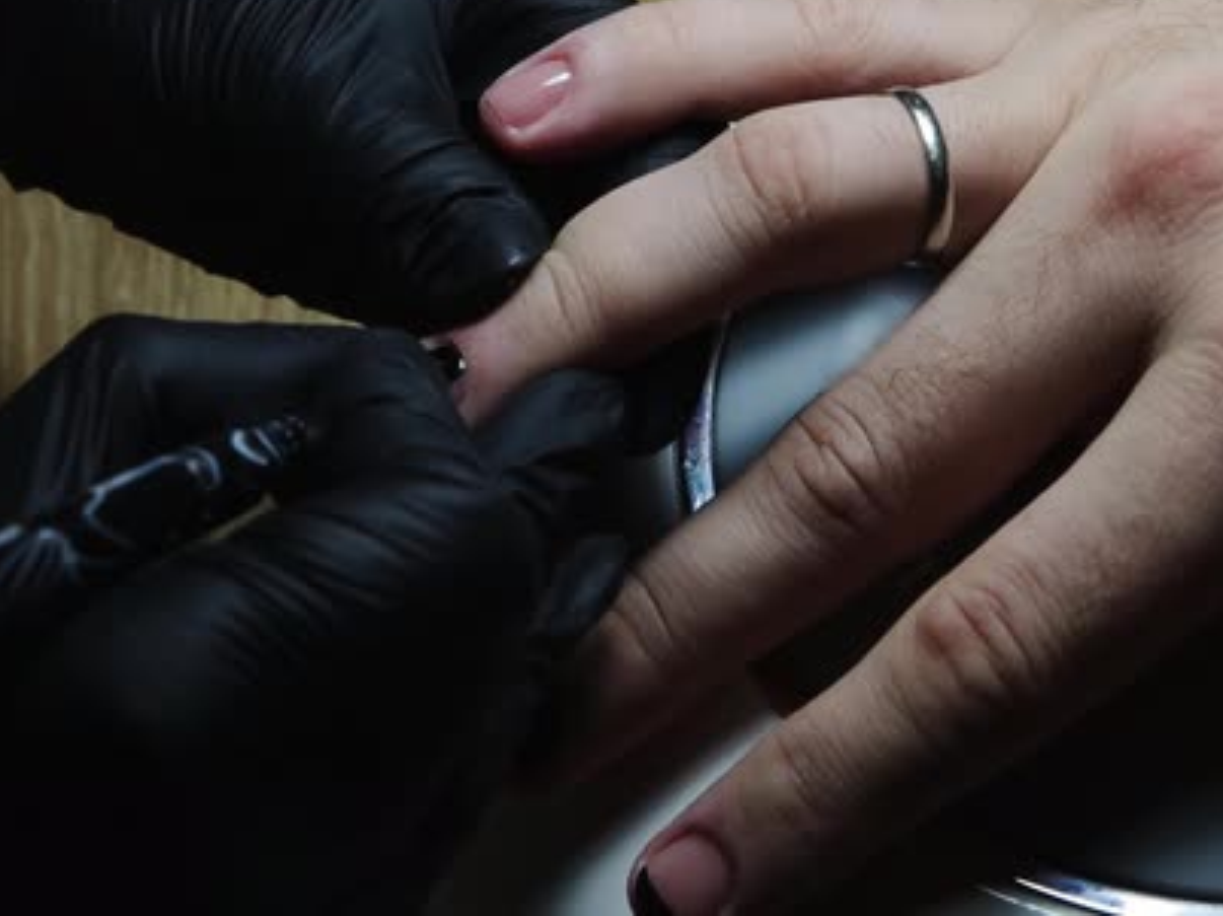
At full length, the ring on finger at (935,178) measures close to 0.02 meters.
